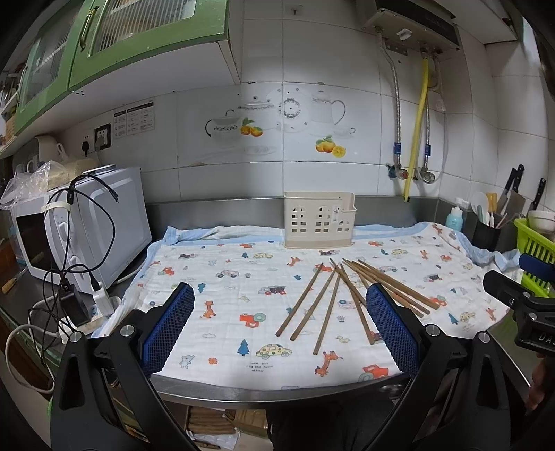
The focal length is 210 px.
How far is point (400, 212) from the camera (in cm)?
70.3
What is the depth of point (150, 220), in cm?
62.5
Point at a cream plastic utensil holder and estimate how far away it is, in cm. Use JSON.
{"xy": [318, 218], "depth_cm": 54.8}
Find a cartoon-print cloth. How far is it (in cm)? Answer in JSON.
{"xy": [247, 284], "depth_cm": 43.3}
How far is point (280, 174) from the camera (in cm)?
64.5
